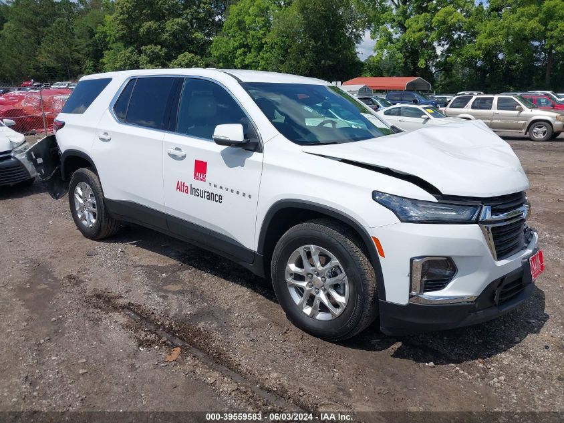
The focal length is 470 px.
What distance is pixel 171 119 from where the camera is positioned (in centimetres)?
420

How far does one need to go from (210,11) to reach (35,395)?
58241 mm

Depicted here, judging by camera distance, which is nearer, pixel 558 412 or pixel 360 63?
pixel 558 412

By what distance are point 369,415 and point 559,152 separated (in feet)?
44.5

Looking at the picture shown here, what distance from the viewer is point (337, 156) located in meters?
3.14

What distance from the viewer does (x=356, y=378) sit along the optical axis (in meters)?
2.93

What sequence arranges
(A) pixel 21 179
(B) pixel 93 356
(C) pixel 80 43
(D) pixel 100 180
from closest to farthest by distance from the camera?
(B) pixel 93 356, (D) pixel 100 180, (A) pixel 21 179, (C) pixel 80 43

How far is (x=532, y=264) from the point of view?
3161 mm

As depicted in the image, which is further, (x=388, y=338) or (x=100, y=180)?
(x=100, y=180)

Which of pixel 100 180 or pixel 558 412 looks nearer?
pixel 558 412

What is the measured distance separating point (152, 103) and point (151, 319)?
205 centimetres

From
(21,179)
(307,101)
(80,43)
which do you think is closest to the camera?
(307,101)

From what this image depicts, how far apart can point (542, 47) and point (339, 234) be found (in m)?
47.0

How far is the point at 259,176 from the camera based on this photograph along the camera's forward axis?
11.3 ft

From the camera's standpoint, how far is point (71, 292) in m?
4.16

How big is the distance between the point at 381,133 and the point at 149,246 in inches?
115

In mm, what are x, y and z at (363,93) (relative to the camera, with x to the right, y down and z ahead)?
(4411, -6336, 25090)

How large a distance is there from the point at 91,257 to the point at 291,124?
9.20ft

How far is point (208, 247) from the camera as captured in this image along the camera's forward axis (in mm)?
3997

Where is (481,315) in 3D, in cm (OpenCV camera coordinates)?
(122, 64, 285)

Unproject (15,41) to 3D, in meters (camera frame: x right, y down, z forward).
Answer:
(-42.02, -26.78, 73.53)

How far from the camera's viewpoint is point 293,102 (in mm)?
3863

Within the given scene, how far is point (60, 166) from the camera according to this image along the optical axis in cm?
572
